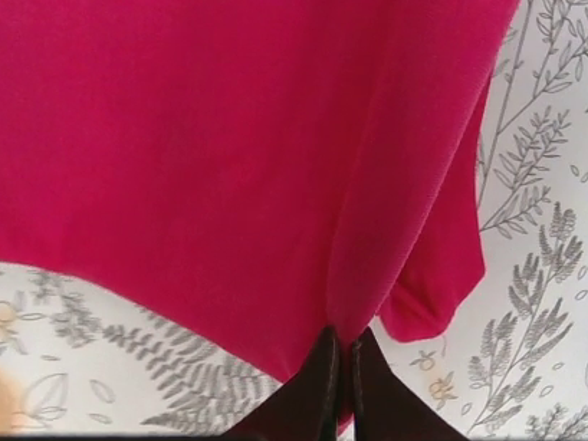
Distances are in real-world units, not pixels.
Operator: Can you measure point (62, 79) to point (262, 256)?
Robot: I get 85 mm.
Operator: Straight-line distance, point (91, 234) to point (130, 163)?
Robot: My estimate is 30 mm.
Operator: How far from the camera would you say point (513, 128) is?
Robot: Roughly 206 mm from the viewpoint.
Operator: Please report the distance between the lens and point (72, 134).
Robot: 197 mm, roughly.
